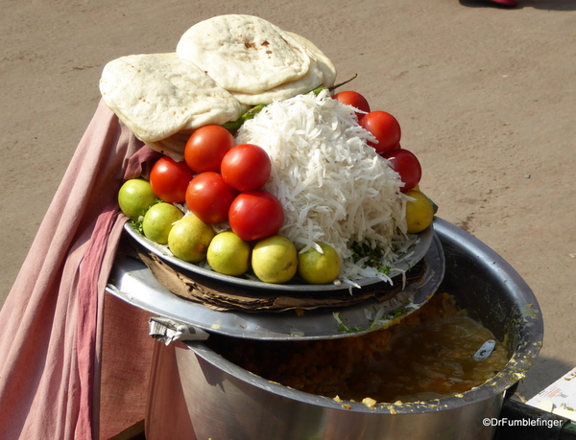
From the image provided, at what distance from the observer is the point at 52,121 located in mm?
5273

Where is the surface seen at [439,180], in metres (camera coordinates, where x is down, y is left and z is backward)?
(-0.31, -1.20, -4.98)

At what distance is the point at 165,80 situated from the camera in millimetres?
2135

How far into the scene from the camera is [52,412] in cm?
223

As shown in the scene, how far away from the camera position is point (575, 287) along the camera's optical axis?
398 centimetres

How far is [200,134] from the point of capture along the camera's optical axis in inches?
79.4

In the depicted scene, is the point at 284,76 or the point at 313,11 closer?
the point at 284,76

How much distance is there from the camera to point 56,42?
21.0 ft

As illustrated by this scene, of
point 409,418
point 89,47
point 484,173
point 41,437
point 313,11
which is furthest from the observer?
point 313,11

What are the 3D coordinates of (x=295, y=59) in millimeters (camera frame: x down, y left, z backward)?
(-606, -27, -2369)

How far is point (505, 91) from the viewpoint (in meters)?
6.34

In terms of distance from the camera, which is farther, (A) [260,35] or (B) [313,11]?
(B) [313,11]

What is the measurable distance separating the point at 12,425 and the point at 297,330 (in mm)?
1225

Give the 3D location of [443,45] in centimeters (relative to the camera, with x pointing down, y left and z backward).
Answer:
(-200, -178, -720)

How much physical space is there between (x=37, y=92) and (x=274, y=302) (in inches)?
178

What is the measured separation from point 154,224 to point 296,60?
32.7 inches

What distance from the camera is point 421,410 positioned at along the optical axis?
182cm

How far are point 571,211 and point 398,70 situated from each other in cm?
258

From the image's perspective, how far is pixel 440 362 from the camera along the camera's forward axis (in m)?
2.53

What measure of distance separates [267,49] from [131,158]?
67 cm

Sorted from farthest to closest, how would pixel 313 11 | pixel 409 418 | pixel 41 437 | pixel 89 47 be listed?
pixel 313 11 → pixel 89 47 → pixel 41 437 → pixel 409 418

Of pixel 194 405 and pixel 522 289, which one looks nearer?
pixel 194 405

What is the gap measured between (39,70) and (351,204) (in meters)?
4.83
